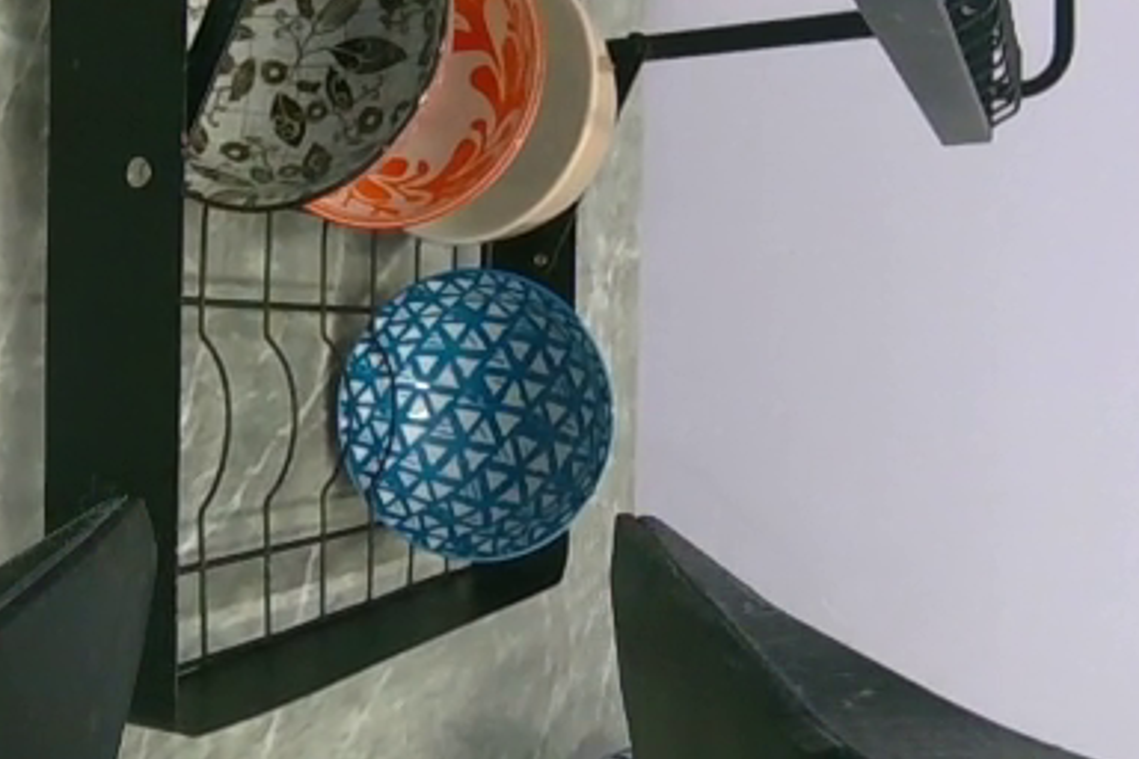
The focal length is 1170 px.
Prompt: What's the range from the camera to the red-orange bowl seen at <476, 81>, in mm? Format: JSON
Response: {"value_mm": 437}

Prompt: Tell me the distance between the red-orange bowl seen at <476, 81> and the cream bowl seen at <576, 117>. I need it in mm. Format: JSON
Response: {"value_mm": 41}

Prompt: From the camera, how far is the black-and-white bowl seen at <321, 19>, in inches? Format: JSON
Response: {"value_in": 15.3}

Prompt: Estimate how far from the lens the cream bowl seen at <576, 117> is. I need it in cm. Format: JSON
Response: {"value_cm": 42.9}

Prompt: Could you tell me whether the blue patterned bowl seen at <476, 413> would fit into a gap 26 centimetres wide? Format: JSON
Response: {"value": true}

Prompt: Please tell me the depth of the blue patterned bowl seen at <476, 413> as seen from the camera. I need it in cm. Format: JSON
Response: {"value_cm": 48.1}

